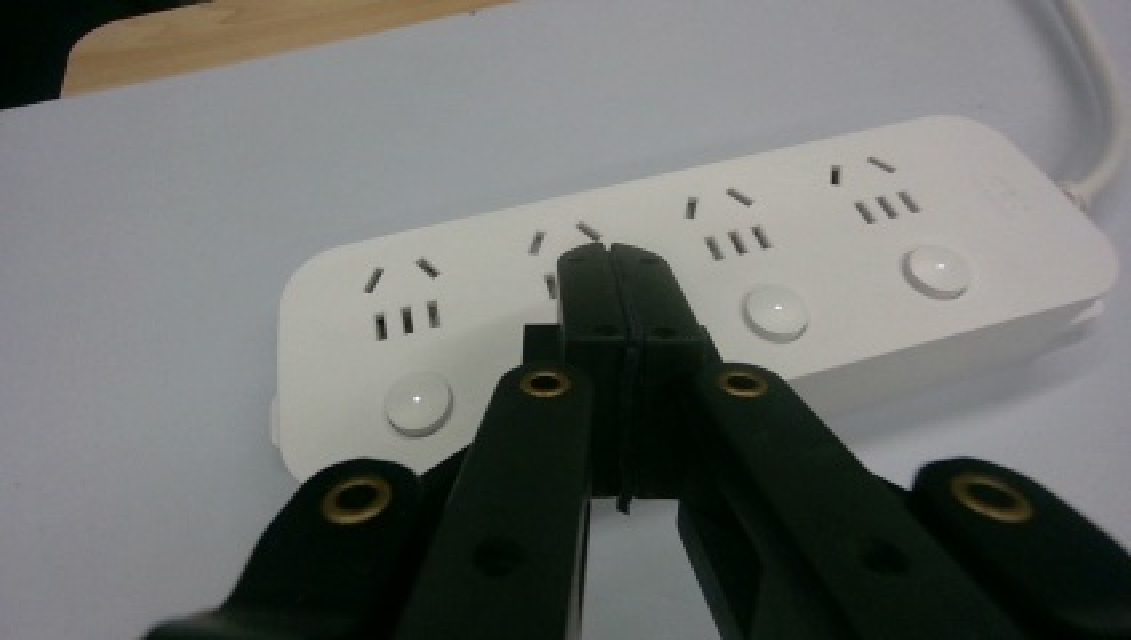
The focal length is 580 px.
Work out how far the button seen at 417,398 is from the camera's viewpoint.
[A] 125 mm
[B] 583 mm
[C] 270 mm
Answer: A
Tell me how wide the button seen at 417,398 is. Roughly is fine.
Answer: 14 mm
